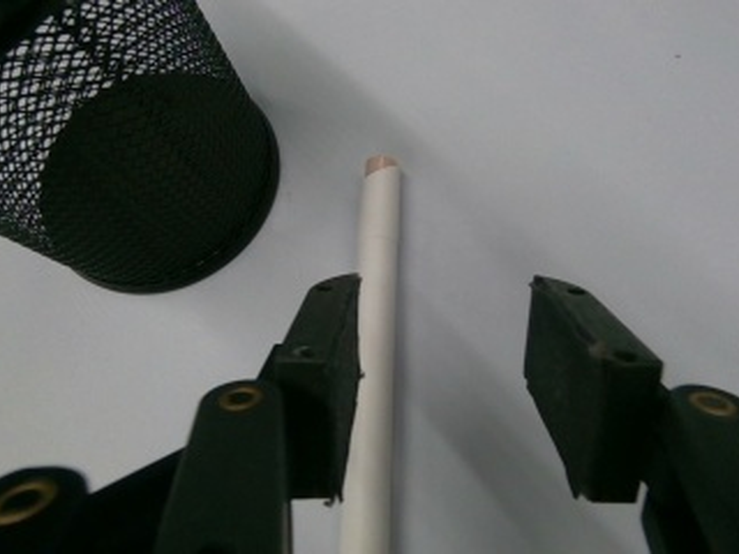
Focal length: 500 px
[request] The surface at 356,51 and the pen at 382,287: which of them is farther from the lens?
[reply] The surface at 356,51
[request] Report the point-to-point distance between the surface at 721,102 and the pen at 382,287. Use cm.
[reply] Around 13.0 centimetres
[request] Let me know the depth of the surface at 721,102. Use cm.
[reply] Around 16.1 centimetres
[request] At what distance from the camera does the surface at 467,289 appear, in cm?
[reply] Around 15.4 centimetres
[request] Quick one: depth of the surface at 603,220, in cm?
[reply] Around 15.4 centimetres
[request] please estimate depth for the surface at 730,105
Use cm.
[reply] Around 16.0 centimetres
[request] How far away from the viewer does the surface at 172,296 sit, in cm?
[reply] Around 16.6 centimetres
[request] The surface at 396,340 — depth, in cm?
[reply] Around 15.2 centimetres
